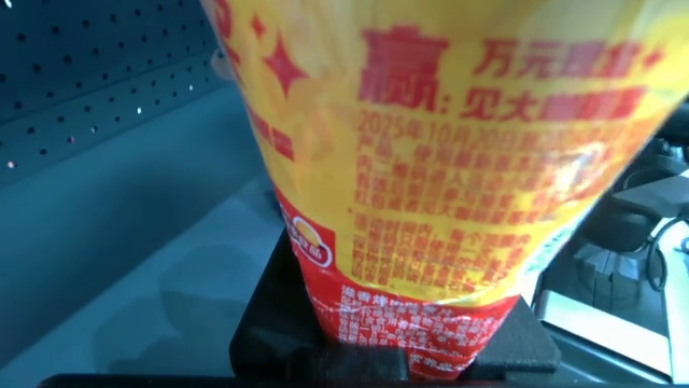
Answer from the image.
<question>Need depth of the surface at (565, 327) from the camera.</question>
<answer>17.3 inches</answer>
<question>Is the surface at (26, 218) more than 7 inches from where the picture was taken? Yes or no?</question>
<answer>yes</answer>
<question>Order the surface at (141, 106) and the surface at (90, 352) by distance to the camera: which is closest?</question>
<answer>the surface at (90, 352)</answer>
